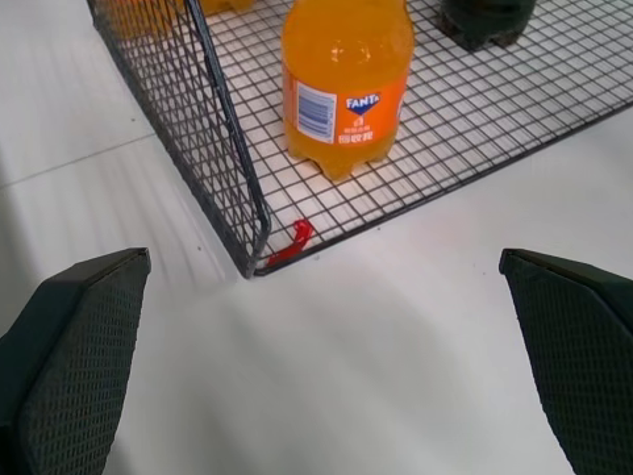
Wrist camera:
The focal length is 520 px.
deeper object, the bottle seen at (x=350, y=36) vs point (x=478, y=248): Point (x=478, y=248)
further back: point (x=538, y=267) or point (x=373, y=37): Point (x=373, y=37)
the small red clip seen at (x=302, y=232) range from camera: 26.8 cm
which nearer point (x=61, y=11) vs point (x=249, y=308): Point (x=249, y=308)
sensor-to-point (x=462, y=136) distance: 31.9 cm
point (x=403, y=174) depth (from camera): 29.8 cm
